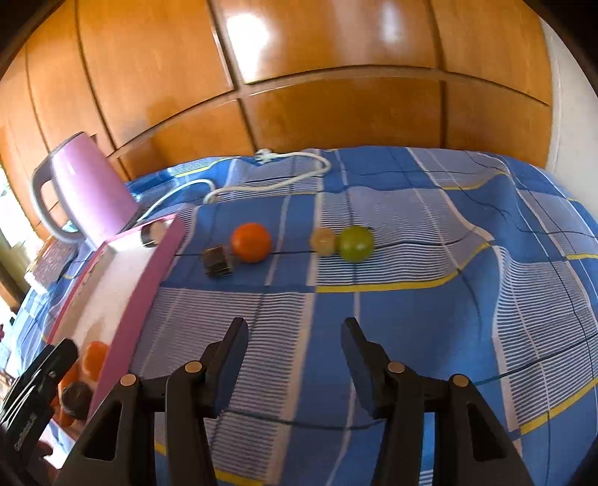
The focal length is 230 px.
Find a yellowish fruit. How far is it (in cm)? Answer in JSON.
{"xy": [323, 241], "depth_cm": 20.6}
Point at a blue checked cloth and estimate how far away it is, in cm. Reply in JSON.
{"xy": [430, 299], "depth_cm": 15.7}
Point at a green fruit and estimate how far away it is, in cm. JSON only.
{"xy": [356, 243], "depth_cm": 18.9}
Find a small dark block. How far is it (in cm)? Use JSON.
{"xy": [217, 262], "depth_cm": 20.8}
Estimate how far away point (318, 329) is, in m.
0.163
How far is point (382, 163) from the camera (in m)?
0.319
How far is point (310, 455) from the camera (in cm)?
9.7
